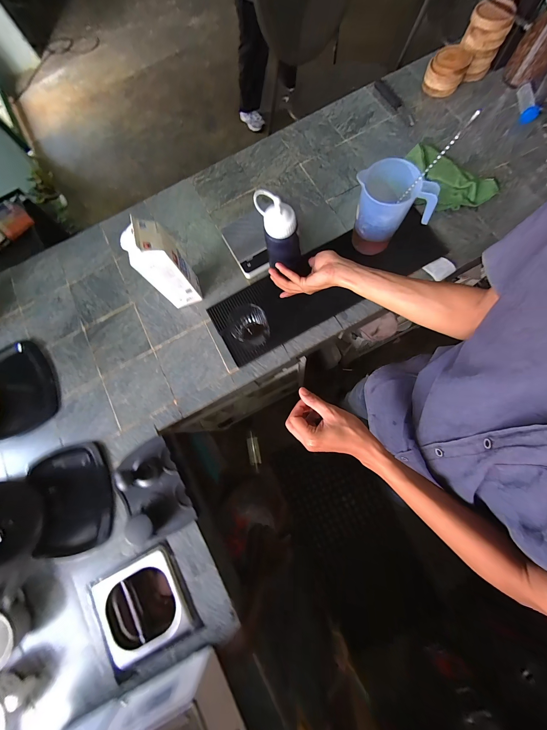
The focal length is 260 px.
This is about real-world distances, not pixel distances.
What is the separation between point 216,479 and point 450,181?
4.433 feet

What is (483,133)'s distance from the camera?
69.1 centimetres

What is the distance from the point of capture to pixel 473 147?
684 mm

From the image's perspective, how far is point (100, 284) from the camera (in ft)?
2.322

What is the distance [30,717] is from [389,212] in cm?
126.7

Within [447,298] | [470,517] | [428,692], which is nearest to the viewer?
[470,517]

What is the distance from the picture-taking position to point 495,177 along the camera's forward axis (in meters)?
0.666

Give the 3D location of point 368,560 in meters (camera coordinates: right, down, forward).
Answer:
(0.463, 0.952, 1.256)

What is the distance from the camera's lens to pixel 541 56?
2.162ft

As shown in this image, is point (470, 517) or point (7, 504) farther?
point (7, 504)

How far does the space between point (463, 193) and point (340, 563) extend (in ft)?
4.982

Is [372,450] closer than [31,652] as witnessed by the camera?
Yes

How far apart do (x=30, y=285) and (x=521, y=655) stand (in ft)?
6.836

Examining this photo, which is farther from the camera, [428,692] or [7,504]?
[428,692]

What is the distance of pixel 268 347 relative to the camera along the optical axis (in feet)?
2.083

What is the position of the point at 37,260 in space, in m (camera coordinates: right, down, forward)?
(-0.691, -0.307, 0.754)

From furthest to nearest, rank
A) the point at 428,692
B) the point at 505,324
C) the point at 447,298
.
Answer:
the point at 428,692
the point at 447,298
the point at 505,324

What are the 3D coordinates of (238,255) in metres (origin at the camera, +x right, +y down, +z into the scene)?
(-0.091, -0.285, 0.671)

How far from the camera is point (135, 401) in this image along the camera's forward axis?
0.633m

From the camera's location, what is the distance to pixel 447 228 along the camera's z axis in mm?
654

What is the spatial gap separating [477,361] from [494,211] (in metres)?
0.602

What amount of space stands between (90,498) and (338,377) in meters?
1.236

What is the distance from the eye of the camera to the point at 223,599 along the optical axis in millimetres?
528
